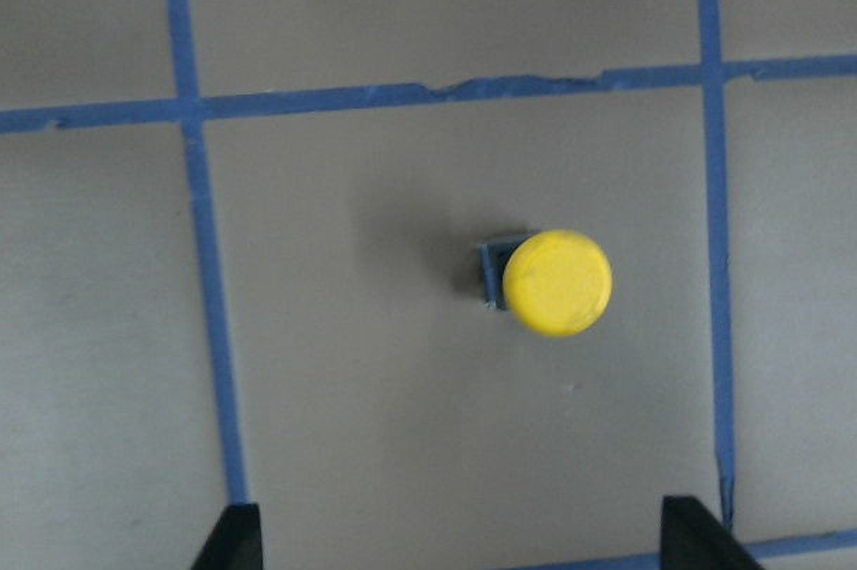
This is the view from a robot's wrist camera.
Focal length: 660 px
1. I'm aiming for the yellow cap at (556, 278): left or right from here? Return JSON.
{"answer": "right"}
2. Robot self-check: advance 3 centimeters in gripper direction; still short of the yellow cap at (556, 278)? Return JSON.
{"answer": true}
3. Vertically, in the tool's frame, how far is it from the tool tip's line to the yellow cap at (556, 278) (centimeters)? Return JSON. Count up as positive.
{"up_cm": 4.9}
